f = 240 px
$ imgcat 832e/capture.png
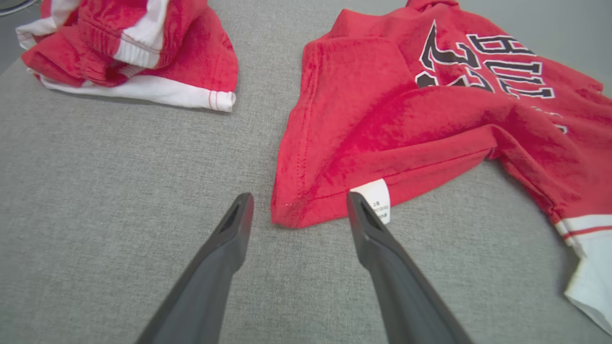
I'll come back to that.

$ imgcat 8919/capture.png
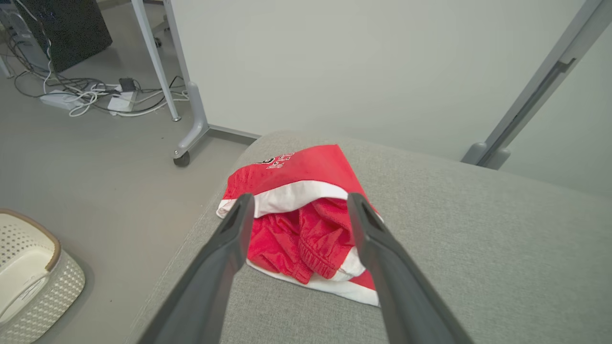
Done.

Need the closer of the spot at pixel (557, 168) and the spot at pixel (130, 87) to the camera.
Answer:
I'd say the spot at pixel (557, 168).
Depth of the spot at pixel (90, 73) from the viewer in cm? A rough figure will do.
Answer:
Somewhere near 134 centimeters.
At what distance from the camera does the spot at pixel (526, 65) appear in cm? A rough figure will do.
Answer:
Maybe 53 centimeters.
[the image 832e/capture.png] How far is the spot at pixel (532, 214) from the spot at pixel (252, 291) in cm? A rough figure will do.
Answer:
approx 21 centimeters
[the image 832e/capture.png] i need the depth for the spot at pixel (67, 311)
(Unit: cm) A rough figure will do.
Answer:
Depth: 12 centimeters.
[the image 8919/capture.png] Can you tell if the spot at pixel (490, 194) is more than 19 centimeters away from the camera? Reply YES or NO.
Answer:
YES.
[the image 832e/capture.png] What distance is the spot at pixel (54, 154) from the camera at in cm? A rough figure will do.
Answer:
About 15 centimeters.
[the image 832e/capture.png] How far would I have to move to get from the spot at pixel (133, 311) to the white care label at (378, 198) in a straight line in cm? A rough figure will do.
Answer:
It comes to 15 centimeters.
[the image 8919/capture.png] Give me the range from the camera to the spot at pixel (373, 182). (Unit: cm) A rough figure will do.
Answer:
That's 36 centimeters.
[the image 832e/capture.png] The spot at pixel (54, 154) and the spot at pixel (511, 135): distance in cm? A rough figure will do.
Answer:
The distance is about 33 centimeters.
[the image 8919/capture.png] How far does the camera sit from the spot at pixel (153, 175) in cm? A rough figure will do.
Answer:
Roughly 82 centimeters.
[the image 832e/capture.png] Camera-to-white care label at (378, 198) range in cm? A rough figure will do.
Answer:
Approximately 15 centimeters.
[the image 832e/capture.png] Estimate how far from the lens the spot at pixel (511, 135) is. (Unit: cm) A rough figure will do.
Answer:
Looks like 18 centimeters.
